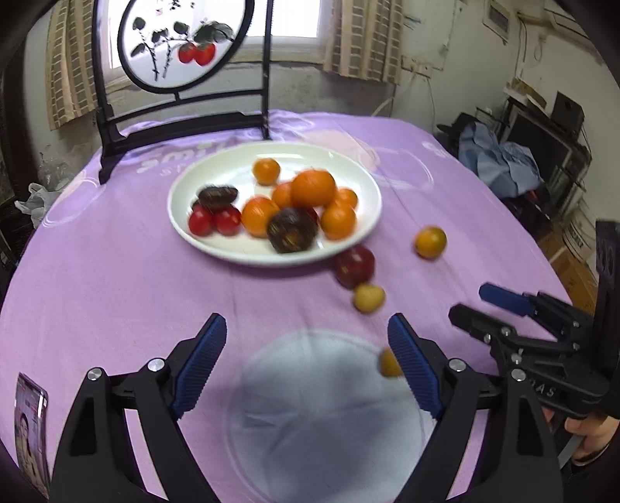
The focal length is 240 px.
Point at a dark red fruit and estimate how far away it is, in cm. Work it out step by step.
Pixel: (355, 265)
Edges: (335, 276), (375, 258)
Size in pixels = sqrt((375 - 335)^2 + (276 - 258)^2) = 44 px
Real size ≈ 3.9 cm
Depth = focal length * real size / size in pixels = 240 * 3.9 / 44 = 21.3 cm
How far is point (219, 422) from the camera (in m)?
0.13
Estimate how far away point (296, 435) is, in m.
0.13
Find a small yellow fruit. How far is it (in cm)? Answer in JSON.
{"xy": [369, 297], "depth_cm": 19.4}
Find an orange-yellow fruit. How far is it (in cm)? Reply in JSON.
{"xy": [430, 242], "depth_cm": 23.7}
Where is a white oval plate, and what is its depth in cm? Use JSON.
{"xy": [186, 228], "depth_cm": 22.0}
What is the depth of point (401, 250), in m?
0.26
